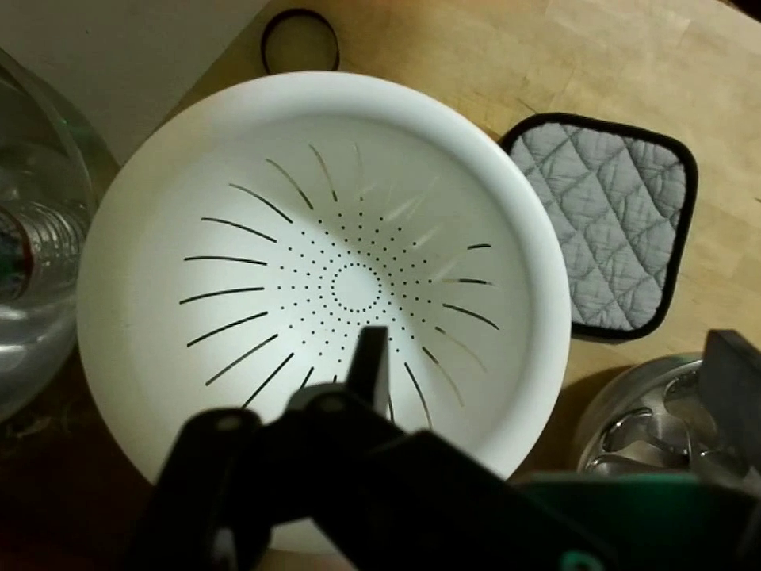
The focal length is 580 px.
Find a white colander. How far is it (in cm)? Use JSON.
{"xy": [320, 211], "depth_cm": 43.8}
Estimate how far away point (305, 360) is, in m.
0.453
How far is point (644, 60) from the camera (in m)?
0.448
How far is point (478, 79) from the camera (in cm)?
44.7
